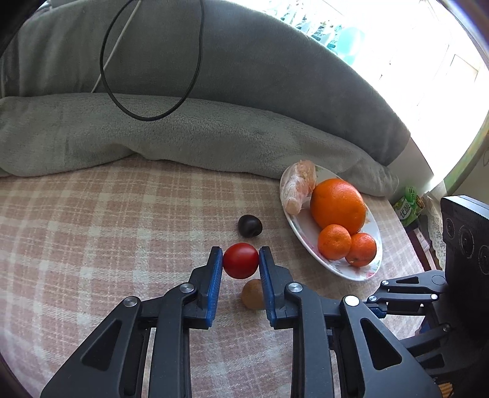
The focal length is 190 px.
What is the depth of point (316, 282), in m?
0.180
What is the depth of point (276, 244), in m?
0.194
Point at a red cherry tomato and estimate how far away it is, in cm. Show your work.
Location: (240, 259)
Edge pixels: (240, 242), (240, 279)
Apparent size = 279 - 242 = 37 px
Actual size ≈ 2.5 cm
Depth = focal length × actual size / apparent size = 190 × 2.5 / 37 = 12.8 cm
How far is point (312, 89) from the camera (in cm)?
21.4
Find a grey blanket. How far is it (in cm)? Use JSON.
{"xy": [89, 129], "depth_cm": 13.7}
